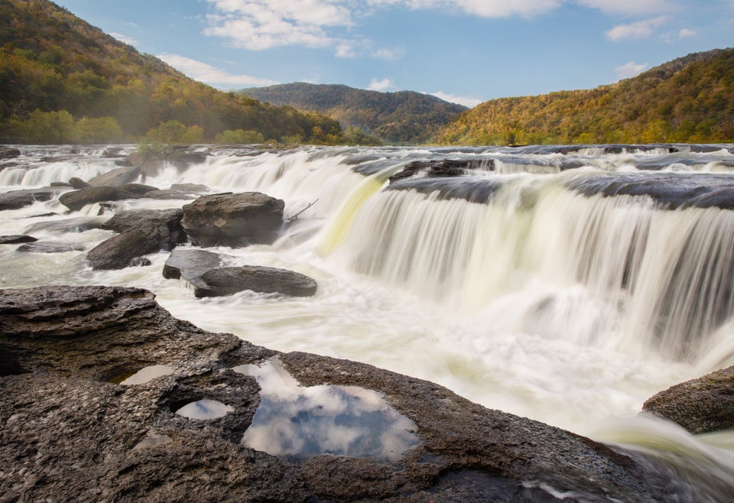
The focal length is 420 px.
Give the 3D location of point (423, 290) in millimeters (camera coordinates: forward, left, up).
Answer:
(7797, -1040, -715)

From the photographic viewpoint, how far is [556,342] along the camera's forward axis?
5.59m

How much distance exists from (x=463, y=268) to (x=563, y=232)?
1.77 meters

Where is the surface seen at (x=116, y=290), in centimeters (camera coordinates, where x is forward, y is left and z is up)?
(395, 235, -36)

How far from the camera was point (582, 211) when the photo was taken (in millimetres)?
7133

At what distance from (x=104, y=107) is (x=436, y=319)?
68.2 m

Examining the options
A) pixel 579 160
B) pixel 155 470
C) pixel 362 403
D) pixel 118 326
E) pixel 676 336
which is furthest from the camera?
pixel 579 160

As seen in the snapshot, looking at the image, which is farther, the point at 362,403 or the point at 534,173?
the point at 534,173

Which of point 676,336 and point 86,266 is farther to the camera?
point 86,266

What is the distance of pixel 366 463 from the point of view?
2.13 meters

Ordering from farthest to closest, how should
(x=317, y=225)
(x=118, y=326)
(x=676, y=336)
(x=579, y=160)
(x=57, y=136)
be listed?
(x=57, y=136)
(x=579, y=160)
(x=317, y=225)
(x=676, y=336)
(x=118, y=326)

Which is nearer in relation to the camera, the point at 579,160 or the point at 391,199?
the point at 391,199

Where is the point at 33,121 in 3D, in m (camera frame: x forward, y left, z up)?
(42.56, 33.73, 13.10)

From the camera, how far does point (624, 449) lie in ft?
8.57

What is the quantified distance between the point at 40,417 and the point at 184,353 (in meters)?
1.04

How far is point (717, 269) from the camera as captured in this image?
507cm

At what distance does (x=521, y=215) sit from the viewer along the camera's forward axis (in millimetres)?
7844

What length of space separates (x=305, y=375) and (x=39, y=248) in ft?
32.2

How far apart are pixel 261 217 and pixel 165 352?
822 centimetres

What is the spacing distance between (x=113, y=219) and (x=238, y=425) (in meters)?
11.1

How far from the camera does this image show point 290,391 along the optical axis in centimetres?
283

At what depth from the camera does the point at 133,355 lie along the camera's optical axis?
3152 mm

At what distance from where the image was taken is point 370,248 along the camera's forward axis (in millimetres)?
9211
